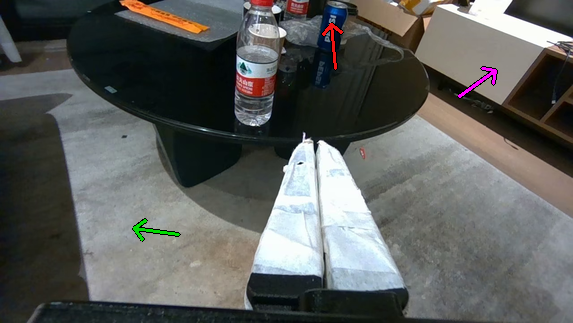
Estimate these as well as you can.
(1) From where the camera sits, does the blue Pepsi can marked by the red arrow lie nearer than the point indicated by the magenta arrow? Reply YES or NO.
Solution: YES.
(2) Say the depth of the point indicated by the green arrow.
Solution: Around 816 millimeters.
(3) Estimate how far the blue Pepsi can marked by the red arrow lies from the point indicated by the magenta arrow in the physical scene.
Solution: Around 1200 millimeters.
